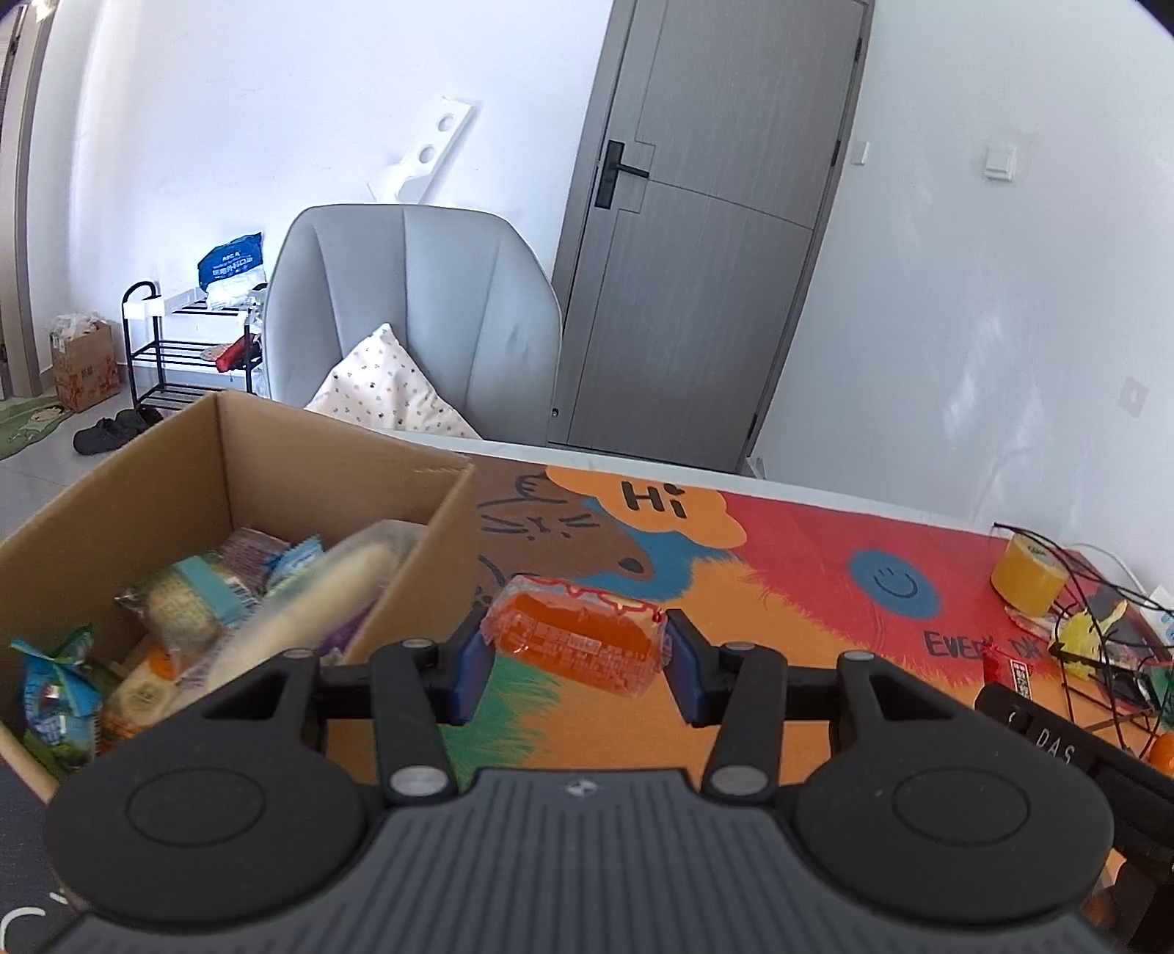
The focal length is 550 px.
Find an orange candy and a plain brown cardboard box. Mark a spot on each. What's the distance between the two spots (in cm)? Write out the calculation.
Orange candy: at (593, 637), depth: about 13.2 cm
Plain brown cardboard box: at (234, 461), depth: about 25.4 cm
Offset across the image: about 19.8 cm
Depth offset = 25.4 - 13.2 = 12.2 cm
Distance = sqrt(offset across the image^2 + depth offset^2) = sqrt(19.8^2 + 12.2^2) = 23.3 cm
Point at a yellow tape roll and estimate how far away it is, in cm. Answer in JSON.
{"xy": [1029, 577], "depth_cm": 38.7}
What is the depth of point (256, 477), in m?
0.25
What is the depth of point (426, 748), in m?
0.07
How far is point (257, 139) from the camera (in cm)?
135.2
